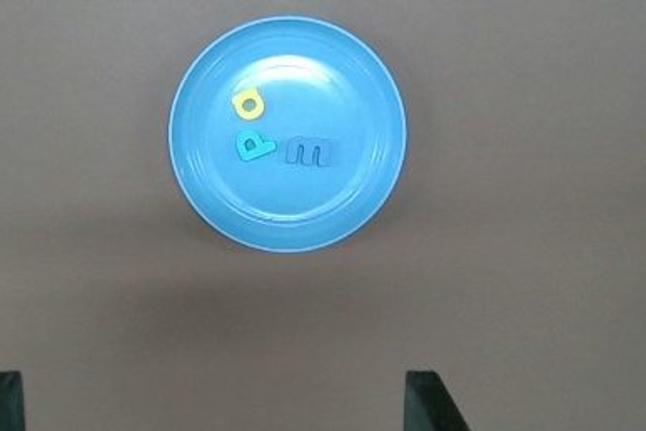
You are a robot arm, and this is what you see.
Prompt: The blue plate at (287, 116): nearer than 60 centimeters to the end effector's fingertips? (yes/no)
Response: Yes.

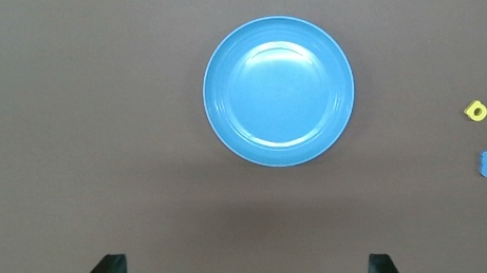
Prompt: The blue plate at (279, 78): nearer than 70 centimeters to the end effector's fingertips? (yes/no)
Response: Yes.

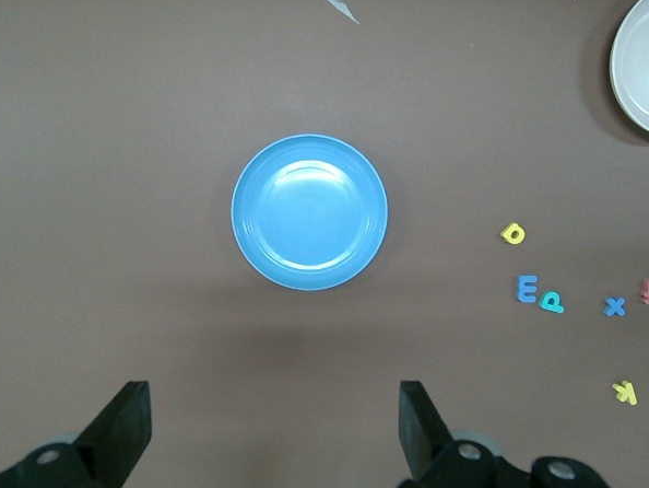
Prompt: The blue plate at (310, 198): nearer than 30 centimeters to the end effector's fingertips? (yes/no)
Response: No.

